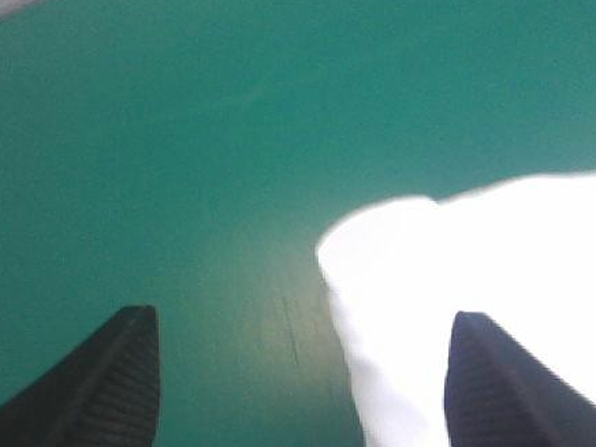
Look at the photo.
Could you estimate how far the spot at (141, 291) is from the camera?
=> It's about 33.5 cm away.
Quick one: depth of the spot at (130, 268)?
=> 34.4 cm, roughly.
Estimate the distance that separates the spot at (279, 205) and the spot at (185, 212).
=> Estimated: 5.2 cm.
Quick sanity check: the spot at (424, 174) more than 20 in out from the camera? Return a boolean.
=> False
